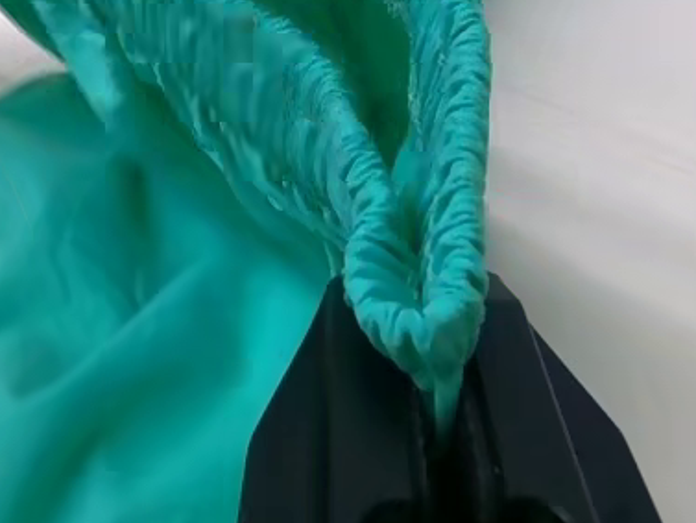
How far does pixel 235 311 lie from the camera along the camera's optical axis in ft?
0.575

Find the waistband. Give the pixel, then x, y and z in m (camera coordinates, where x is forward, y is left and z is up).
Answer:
(436,137), at (0.074, -0.009, 0.013)

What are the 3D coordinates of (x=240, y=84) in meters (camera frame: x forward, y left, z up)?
(0.099, 0.015, 0.024)

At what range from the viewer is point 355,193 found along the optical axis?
0.076m

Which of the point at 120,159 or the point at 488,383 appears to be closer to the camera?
the point at 488,383

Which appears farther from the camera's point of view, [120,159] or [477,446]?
[120,159]

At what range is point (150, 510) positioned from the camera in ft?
0.477

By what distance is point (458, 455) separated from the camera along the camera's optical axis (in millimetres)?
66

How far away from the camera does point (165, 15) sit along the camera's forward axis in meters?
0.104

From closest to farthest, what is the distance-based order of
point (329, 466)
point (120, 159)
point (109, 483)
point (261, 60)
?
1. point (329, 466)
2. point (261, 60)
3. point (109, 483)
4. point (120, 159)

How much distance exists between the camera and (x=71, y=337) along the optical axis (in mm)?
179

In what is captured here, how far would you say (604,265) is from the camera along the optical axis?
0.206m

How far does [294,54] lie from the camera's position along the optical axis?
89 millimetres

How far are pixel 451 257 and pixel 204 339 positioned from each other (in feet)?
0.371

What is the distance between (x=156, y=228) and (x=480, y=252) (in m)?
0.146

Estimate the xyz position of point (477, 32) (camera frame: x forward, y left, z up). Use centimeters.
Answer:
(7.6, -1.4, 2.4)

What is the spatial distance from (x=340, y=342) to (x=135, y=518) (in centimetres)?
9.7

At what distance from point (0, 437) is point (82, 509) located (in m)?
0.025
